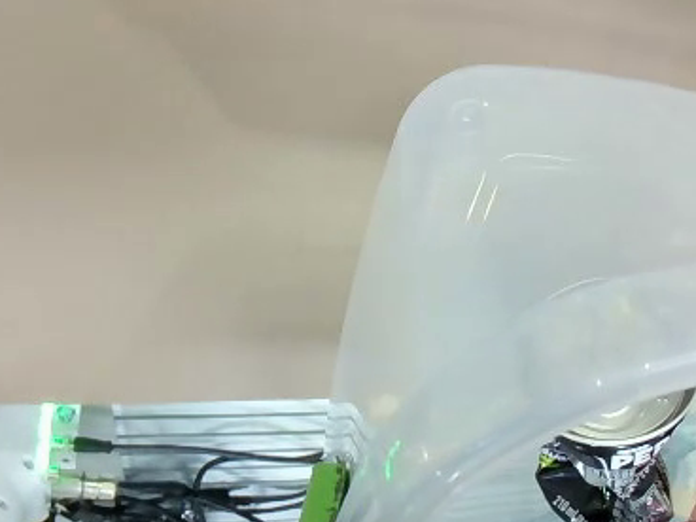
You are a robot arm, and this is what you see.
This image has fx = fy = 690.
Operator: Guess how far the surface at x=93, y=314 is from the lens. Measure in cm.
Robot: Roughly 32.2cm from the viewpoint.
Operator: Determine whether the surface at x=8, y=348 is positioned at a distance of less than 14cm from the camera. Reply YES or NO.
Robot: NO
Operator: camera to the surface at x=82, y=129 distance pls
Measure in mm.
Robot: The depth is 256mm.
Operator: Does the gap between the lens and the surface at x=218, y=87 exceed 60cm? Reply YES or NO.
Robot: NO
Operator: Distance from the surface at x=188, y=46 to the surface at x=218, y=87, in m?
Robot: Close to 0.021m.
